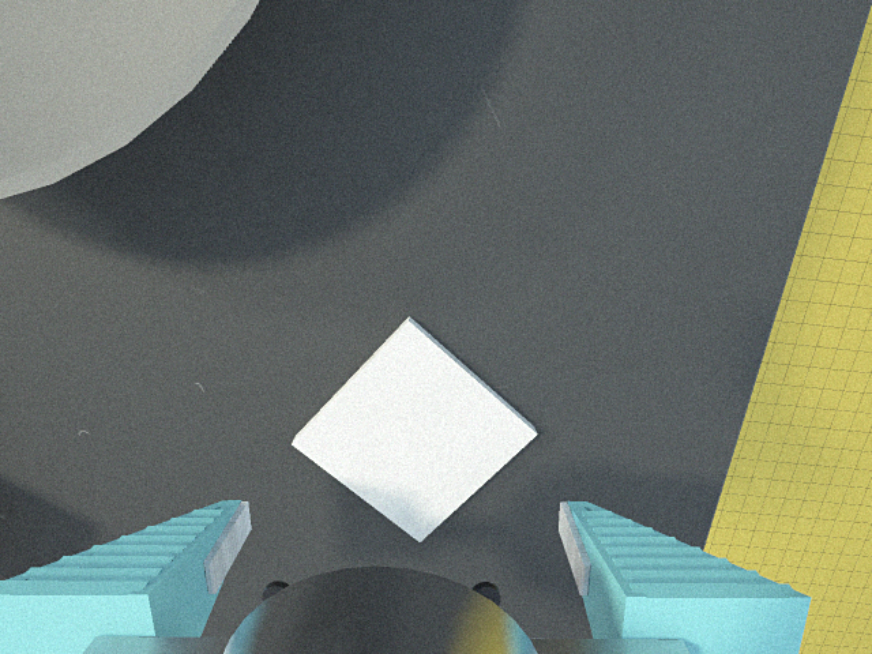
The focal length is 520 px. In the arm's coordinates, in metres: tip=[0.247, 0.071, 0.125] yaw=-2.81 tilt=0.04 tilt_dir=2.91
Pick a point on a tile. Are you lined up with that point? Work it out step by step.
Tile: pixel (414, 432)
Where the gripper would land: (407, 456)
Gap right in the image ≈ 0.003 m
Gap up in the image ≈ 0.008 m
Image right, in the arm's axes = (cos(yaw), sin(yaw)) = (cos(-2.81), sin(-2.81)) = (-0.946, -0.326)
Image up, in the arm's axes = (-sin(yaw), cos(yaw)) = (0.326, -0.946)
Move = gap right * image right + gap up * image up = 0.003 * (-0.946, -0.326) + 0.008 * (0.326, -0.946) = (0.000, -0.009) m
New position = tip + move = (0.247, 0.071) + (0.000, -0.009) = (0.247, 0.062) m
Distance to move = sqrt(0.000^2 + (-0.009)^2) = 0.009 m
Lined up (within 0.02 m)? 0.009 < 0.02, so yes
